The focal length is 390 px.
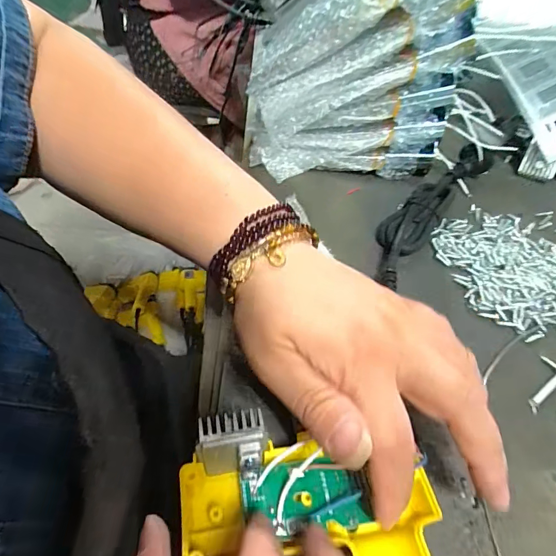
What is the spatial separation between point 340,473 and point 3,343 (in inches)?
6.38

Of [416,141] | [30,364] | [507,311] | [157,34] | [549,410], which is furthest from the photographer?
[157,34]

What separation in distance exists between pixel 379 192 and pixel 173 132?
0.777ft

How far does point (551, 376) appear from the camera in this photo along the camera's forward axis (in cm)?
26.3

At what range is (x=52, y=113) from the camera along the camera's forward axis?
24.0 centimetres

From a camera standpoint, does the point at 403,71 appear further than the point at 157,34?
No

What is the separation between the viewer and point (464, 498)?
0.660 feet

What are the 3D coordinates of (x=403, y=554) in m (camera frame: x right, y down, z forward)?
(0.057, 0.126, 0.177)

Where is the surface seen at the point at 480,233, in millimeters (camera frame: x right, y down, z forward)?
(182, -40, 348)

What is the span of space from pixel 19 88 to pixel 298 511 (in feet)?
0.865

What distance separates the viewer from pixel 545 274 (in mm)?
320

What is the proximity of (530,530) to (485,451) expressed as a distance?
0.081m

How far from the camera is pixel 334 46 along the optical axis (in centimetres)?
30.6

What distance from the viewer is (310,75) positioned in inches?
12.75

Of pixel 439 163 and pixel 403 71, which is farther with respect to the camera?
pixel 439 163

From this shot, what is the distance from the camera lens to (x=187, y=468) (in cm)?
18.7

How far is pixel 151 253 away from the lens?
1224 mm

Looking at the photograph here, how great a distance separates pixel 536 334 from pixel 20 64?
0.369 m

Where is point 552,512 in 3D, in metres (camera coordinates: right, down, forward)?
(0.146, 0.125, 0.207)

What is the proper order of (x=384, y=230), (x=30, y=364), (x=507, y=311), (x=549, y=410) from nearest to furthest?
(x=30, y=364), (x=549, y=410), (x=507, y=311), (x=384, y=230)

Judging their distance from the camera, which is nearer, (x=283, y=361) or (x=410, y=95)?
(x=283, y=361)

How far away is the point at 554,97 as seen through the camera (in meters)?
0.390

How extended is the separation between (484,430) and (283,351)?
8.9cm
